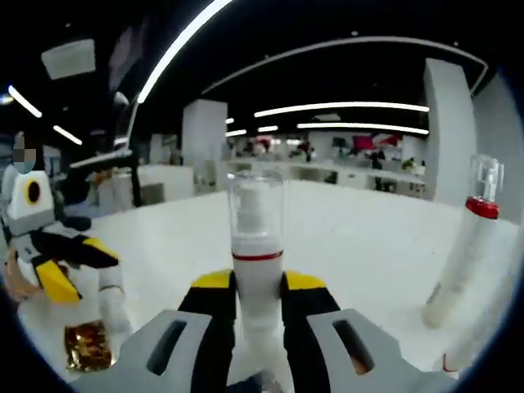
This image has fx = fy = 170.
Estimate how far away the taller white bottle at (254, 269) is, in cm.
9.9
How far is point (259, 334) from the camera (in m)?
0.108
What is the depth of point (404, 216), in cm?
39.7
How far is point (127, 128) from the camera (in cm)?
49.6
